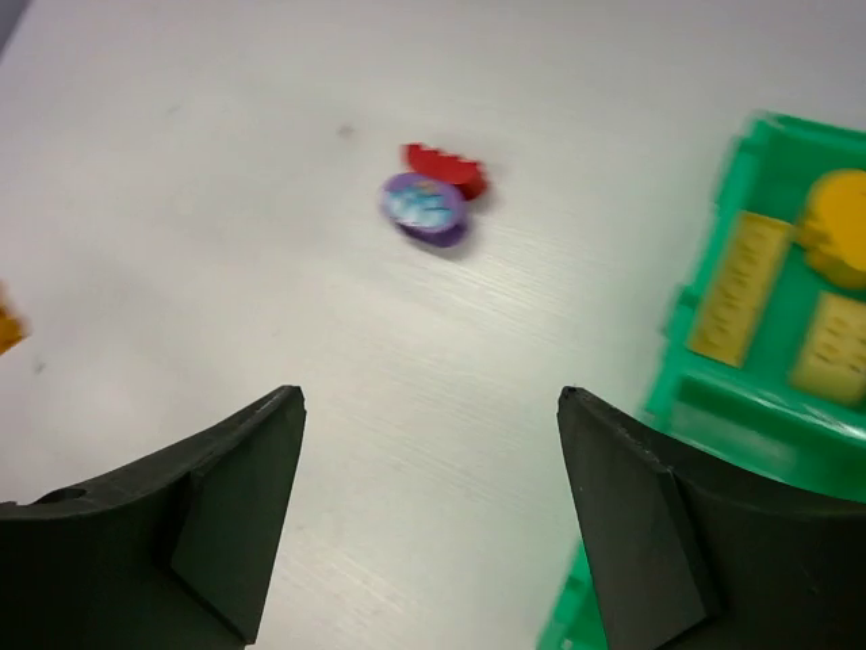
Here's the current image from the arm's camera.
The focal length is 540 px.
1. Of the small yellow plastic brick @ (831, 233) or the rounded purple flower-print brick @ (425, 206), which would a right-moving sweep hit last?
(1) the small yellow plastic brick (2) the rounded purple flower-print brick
1
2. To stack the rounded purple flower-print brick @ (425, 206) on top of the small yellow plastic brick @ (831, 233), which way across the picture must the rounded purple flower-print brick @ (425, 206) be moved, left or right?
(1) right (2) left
1
